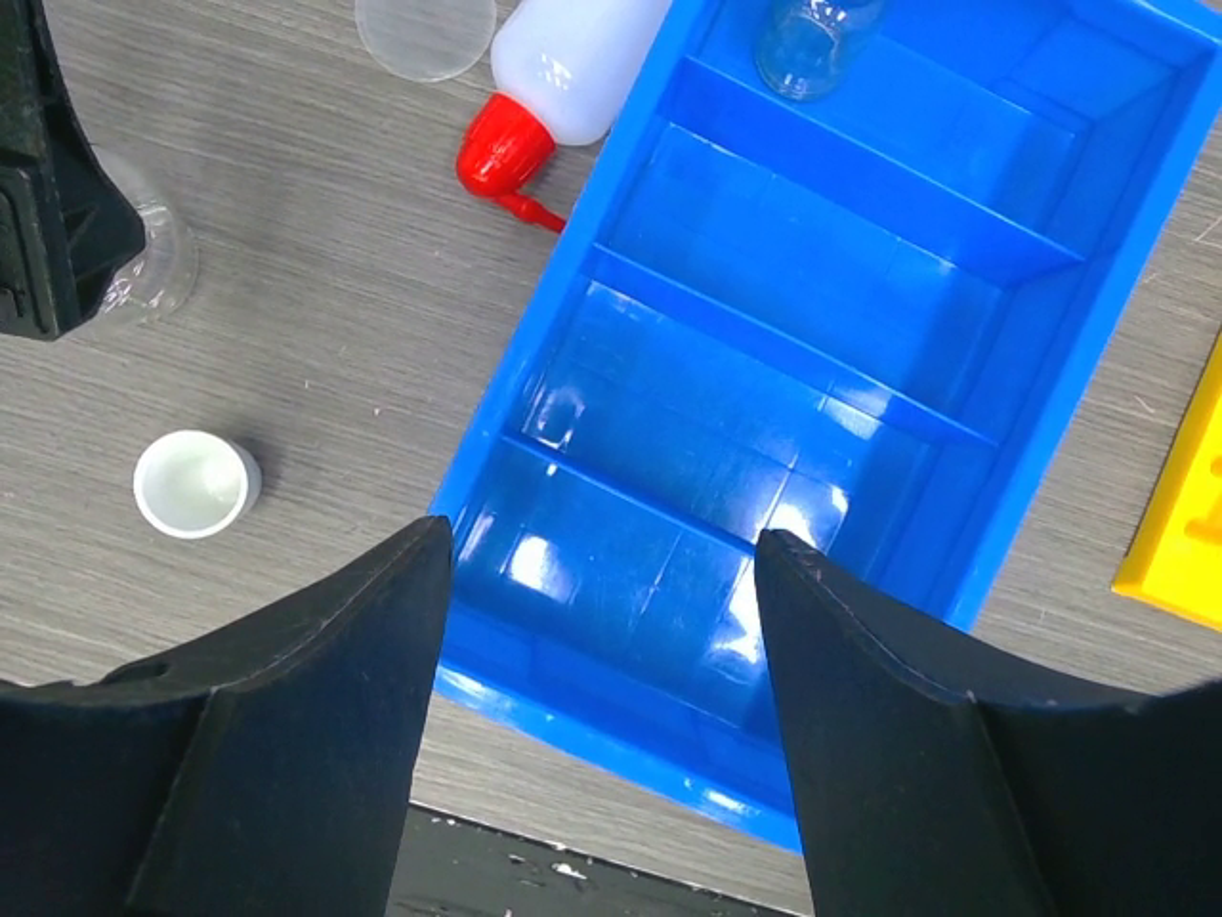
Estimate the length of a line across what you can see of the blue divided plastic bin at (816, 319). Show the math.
Real size ≈ 19.4 cm
Opposite edges: (570, 228), (1048, 458)
Size in the image = √((1048 - 570)² + (458 - 228)²) = 530 px
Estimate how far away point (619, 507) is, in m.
0.350
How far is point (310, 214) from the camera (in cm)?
34.3
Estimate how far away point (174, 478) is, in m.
0.318
